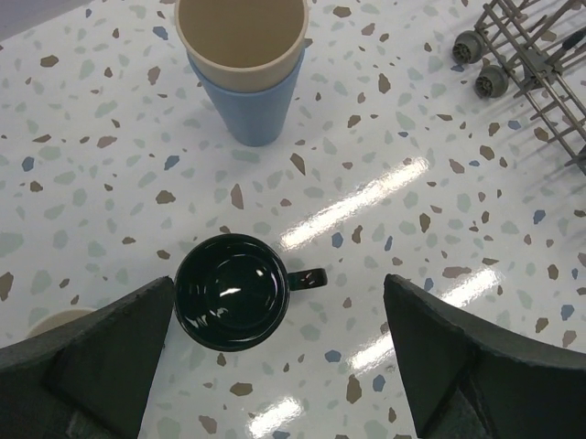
Query: If the gripper's fingertips can go 20 in, is the dark teal mug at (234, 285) close enough to reach in a straight line? True or false?
Result: True
Query: which way does the light blue cup move in the image to get to the dark teal mug, up or down?
Result: Down
Query: Quick one: left or right to line the gripper up with the light blue cup?
Result: Left
Query: If the gripper travels 16 in the way it's pointing, do its fingertips pass the point level with the light blue cup? True or false?
Result: True
